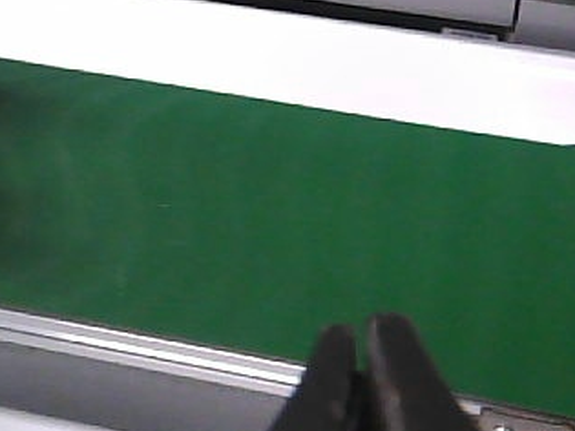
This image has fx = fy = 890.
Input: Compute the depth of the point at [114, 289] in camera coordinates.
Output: 13.9 inches.
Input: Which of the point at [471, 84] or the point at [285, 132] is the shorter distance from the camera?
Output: The point at [285, 132].
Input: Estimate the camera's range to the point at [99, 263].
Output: 14.2 inches.
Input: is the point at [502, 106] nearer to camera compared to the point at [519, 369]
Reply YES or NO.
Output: NO.
